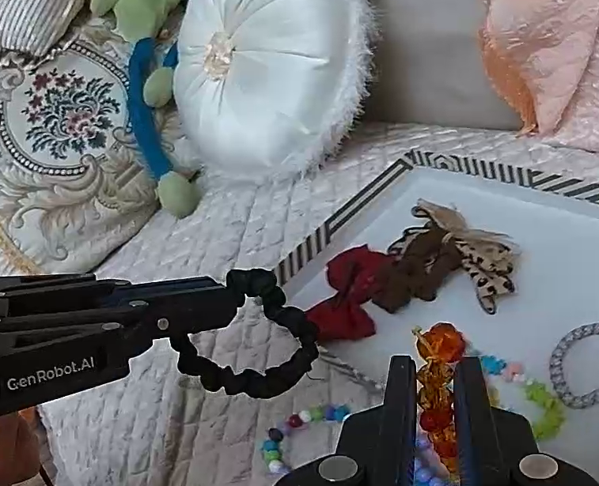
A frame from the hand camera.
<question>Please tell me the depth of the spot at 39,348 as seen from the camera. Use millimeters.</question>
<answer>~142mm</answer>
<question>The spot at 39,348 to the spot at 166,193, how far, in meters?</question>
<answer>~0.604m</answer>
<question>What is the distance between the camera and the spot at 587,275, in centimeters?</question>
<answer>~31.1cm</answer>
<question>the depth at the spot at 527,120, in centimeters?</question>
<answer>~49.9cm</answer>
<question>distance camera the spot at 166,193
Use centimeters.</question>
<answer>~72.5cm</answer>
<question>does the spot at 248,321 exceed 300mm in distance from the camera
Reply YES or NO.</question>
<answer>YES</answer>
